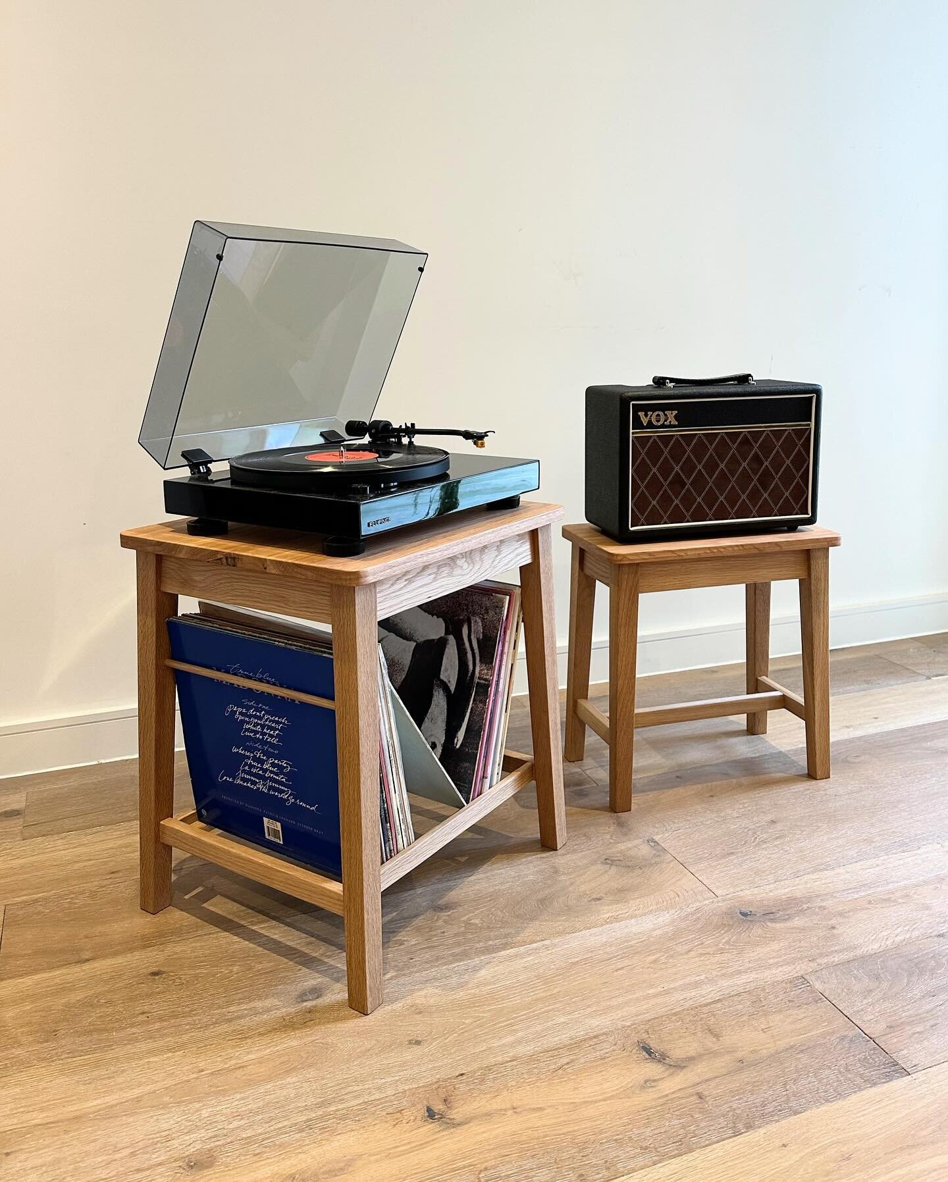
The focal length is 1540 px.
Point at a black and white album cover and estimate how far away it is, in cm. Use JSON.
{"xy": [449, 672], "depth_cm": 236.5}
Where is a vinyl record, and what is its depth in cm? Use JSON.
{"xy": [340, 466], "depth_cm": 205.0}
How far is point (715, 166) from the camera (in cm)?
307.4
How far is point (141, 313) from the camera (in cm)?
267.8
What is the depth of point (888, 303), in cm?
331.8
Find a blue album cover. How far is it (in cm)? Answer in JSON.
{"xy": [260, 739], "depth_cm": 215.1}
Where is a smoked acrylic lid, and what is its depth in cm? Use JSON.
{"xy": [276, 339], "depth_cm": 224.1}
